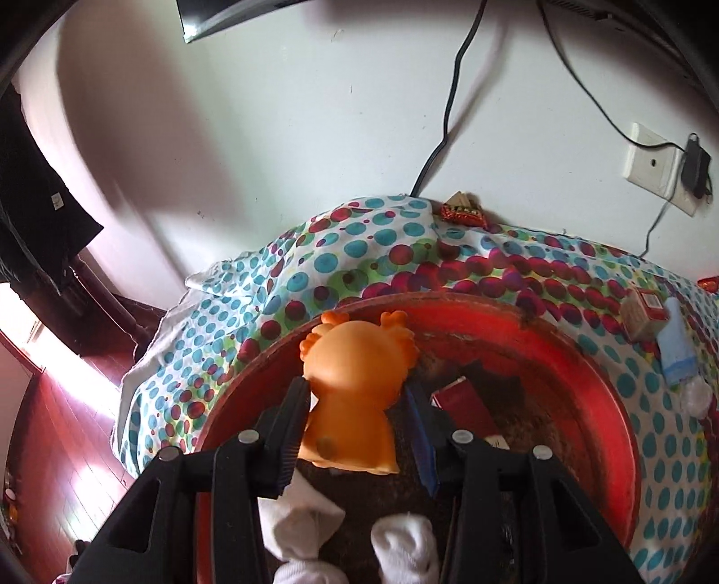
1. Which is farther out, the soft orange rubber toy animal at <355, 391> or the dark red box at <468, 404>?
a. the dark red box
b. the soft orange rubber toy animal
a
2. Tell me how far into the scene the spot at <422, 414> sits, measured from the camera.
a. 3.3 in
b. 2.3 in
a
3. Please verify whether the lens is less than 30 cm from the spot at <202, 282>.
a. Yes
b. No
b
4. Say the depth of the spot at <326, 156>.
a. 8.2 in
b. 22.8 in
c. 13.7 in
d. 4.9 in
c
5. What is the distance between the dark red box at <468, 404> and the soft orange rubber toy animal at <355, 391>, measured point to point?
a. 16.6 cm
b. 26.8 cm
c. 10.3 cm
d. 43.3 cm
c
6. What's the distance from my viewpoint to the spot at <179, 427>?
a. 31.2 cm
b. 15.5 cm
a
